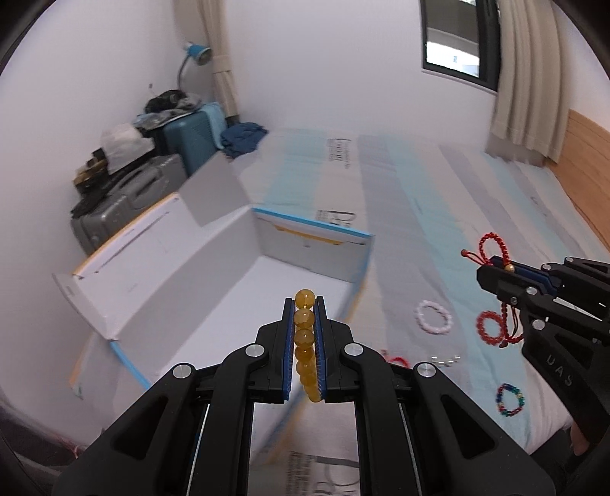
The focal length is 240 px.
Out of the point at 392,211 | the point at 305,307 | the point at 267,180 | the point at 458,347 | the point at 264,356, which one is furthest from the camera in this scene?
the point at 267,180

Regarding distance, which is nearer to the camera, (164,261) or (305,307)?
(305,307)

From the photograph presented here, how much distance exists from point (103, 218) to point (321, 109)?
3.513ft

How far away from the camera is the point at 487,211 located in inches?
25.08

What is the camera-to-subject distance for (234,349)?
13.25 inches

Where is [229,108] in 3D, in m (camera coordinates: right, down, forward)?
(-0.360, -0.697, 0.955)

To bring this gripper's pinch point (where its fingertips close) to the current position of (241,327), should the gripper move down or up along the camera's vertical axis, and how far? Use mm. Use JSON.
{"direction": "down", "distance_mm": 92}

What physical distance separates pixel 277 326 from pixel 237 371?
3.3 centimetres

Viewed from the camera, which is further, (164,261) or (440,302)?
(164,261)

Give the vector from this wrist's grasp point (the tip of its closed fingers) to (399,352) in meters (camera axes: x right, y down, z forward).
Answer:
(0.150, 0.122, 0.188)

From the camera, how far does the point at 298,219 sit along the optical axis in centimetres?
39.0

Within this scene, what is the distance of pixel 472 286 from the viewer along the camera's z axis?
1.318 ft

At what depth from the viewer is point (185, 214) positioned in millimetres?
545

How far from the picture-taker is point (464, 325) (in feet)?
1.11

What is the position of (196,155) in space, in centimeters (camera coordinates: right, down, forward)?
(-43.9, -39.1, 83.7)

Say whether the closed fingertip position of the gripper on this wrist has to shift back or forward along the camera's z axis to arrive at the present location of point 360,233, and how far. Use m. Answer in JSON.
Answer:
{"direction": "forward", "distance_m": 0.218}

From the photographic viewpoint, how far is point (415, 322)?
35.6cm

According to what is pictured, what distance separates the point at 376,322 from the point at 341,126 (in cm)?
105.8

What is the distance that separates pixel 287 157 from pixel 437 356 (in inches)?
35.02

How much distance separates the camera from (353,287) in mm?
418

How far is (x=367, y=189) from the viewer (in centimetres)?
72.8

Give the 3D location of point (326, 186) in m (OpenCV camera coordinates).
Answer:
(0.076, -0.212, 0.748)

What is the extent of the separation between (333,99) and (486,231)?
924 millimetres

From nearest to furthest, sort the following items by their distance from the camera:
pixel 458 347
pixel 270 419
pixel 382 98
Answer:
pixel 270 419, pixel 458 347, pixel 382 98

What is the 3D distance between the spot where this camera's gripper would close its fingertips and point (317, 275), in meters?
0.32

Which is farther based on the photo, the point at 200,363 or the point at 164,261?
the point at 164,261

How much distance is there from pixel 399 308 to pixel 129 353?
0.44 m
